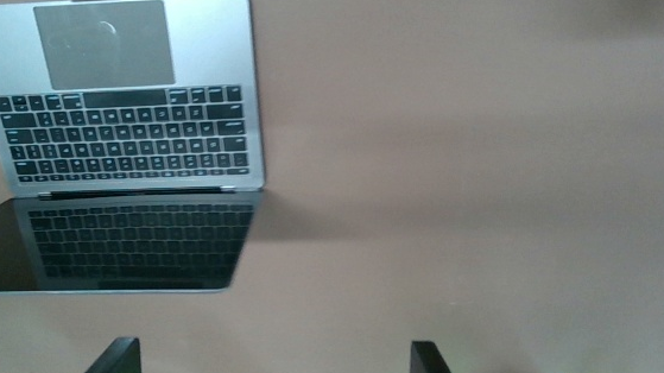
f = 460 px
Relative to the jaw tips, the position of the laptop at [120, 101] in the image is higher.
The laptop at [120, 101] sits 414 mm from the gripper's fingertips.
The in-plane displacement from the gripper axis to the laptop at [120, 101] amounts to 191 mm to the left and 109 mm up.
